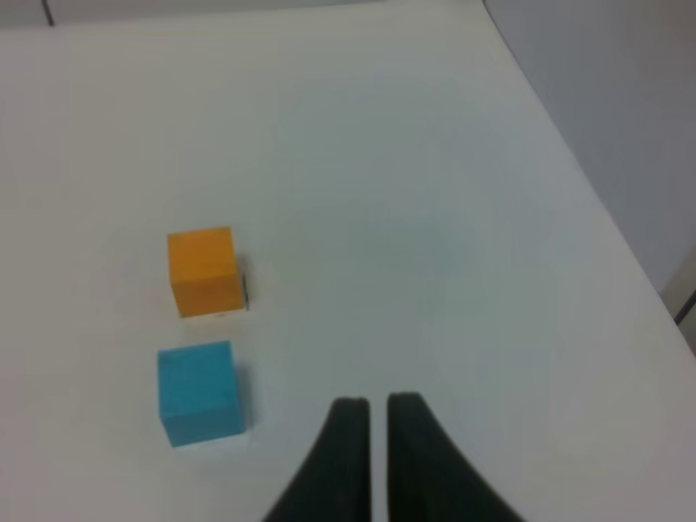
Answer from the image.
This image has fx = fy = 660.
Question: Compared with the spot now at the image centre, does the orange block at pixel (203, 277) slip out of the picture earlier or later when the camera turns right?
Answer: earlier

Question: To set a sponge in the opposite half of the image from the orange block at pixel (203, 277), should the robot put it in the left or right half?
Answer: right

